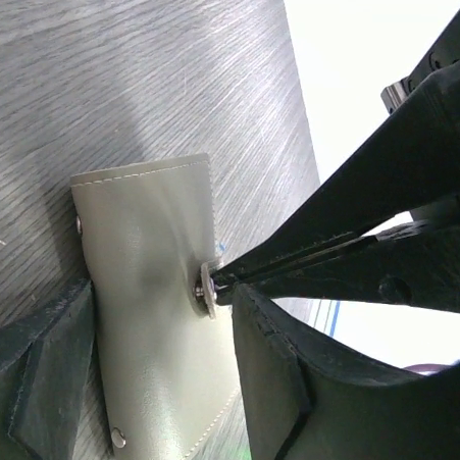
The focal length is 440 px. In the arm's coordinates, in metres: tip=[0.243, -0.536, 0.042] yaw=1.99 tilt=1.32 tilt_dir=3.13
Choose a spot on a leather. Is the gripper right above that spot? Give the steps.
Leather: pixel (145, 201)
Going straight down, the gripper lands at: (160, 290)
Offset right in the image: about -0.014 m
Offset up in the image: about 0.027 m
Image right, in the arm's axes = (cos(yaw), sin(yaw)) = (cos(1.99), sin(1.99)) = (-0.407, 0.913)
Image up, in the arm's axes = (-sin(yaw), cos(yaw)) = (-0.913, -0.407)
Move = offset right * image right + offset up * image up = -0.014 * (-0.407, 0.913) + 0.027 * (-0.913, -0.407) = (-0.019, -0.024) m
New position = tip + move = (0.243, -0.536) + (-0.019, -0.024) = (0.224, -0.560) m
Length of the move = sqrt((-0.019)^2 + (-0.024)^2) = 0.031 m
Lined up (within 0.02 m)? 0.031 >= 0.02, so no
